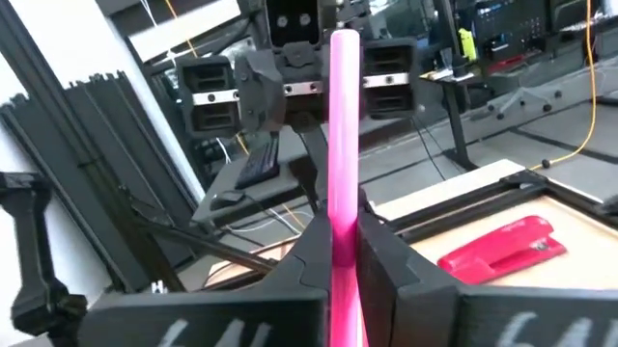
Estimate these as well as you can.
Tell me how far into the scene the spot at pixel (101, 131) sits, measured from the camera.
approximately 266 centimetres
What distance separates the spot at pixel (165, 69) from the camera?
approximately 332 centimetres
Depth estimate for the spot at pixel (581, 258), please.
approximately 42 centimetres
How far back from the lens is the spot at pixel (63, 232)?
approximately 249 centimetres
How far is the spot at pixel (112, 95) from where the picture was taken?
approximately 275 centimetres
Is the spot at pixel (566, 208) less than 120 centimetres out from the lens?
yes
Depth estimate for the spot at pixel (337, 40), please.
approximately 10 centimetres
